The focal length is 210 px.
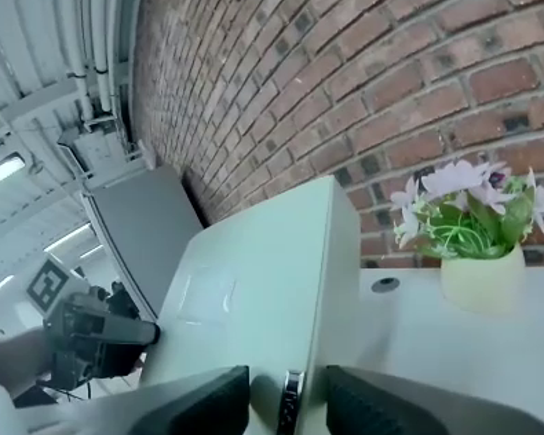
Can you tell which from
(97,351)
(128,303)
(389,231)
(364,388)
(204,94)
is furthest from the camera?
(128,303)

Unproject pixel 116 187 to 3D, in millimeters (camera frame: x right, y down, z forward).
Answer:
(-858, -197, 1040)

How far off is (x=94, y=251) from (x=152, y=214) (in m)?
4.183

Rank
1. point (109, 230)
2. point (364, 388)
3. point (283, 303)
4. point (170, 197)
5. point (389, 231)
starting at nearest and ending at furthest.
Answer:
point (364, 388), point (283, 303), point (389, 231), point (109, 230), point (170, 197)

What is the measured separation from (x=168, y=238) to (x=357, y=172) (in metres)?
1.055

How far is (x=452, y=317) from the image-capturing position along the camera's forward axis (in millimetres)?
209

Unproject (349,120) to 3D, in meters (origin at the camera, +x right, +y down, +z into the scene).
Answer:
(0.157, -0.209, 0.419)

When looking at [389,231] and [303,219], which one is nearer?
[303,219]

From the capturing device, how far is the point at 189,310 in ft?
0.530

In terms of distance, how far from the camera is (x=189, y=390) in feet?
0.212

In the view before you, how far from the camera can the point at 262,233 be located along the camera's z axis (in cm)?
15.3

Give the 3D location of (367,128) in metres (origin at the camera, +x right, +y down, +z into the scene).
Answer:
(0.186, -0.185, 0.396)

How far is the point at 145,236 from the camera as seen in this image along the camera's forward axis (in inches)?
41.91

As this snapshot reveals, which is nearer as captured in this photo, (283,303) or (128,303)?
(283,303)

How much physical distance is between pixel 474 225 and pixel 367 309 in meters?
0.224

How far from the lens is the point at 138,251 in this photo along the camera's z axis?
40.31 inches

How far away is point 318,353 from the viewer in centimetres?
9.1

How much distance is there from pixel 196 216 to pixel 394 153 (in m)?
1.130

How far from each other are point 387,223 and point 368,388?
1.413 feet

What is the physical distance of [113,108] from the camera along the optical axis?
66.10 inches

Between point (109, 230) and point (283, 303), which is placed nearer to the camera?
point (283, 303)

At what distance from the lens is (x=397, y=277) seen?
1.235 feet

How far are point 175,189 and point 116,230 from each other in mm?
414
